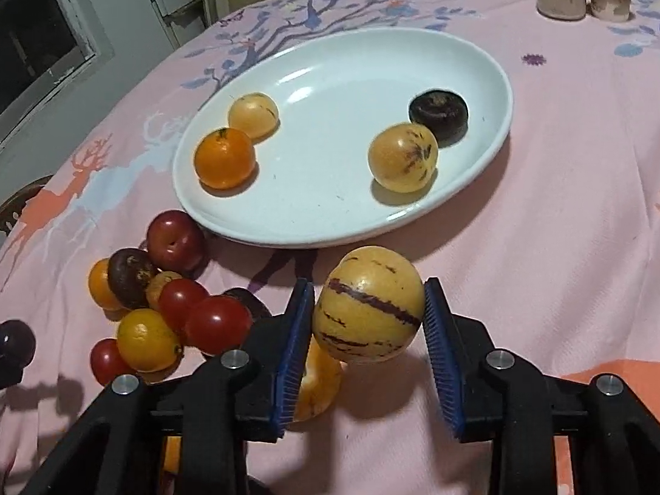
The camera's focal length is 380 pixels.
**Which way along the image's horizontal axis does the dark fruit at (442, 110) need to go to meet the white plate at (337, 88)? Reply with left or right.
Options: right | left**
left

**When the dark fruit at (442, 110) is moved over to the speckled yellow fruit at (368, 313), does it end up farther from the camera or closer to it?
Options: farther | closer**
closer

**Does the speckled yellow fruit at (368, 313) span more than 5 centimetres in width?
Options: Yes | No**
No

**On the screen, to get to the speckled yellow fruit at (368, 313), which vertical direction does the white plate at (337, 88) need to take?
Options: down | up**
down

